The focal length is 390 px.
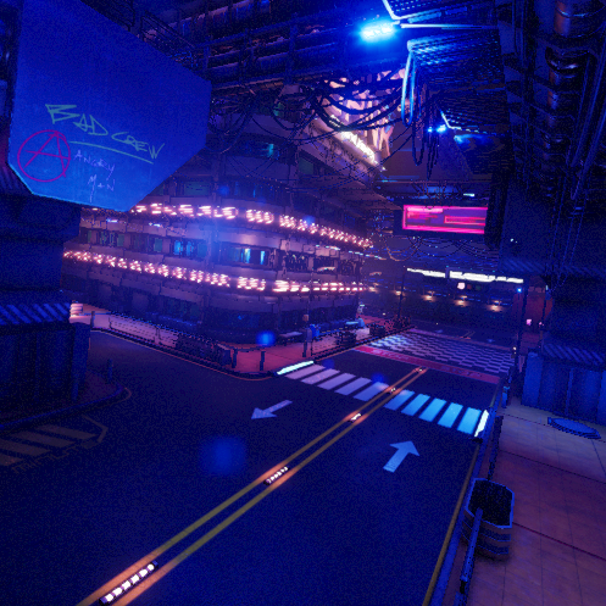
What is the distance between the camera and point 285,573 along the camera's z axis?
28.6 ft

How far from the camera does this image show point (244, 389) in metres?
19.3

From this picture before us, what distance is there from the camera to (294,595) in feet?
26.9

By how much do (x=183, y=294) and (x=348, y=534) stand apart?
22436mm

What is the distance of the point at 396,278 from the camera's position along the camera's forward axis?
225ft

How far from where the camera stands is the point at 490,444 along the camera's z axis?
53.8ft

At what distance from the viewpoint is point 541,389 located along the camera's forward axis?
72.3 feet

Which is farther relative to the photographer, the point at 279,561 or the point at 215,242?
the point at 215,242

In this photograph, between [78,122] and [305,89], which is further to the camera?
[305,89]

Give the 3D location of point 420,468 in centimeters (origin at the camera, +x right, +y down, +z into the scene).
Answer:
(397, 561, 1402)

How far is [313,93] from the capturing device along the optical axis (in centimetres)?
1608

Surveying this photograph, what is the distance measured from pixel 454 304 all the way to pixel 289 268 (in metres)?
42.6

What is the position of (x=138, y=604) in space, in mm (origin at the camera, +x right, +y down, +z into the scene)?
(-3025, 5458, 7498)

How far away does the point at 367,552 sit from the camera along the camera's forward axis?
31.7 feet

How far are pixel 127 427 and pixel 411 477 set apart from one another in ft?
32.2

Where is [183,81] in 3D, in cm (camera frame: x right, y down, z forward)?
(-480, -889, 1477)

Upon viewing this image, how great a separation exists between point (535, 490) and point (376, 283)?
59131 mm

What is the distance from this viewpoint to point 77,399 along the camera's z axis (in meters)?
15.2

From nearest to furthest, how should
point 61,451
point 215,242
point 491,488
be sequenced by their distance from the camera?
point 491,488 < point 61,451 < point 215,242

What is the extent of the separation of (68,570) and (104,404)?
328 inches

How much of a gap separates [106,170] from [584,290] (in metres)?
23.4

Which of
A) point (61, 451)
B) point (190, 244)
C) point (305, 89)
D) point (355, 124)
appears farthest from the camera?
point (190, 244)

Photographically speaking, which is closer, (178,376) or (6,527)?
(6,527)
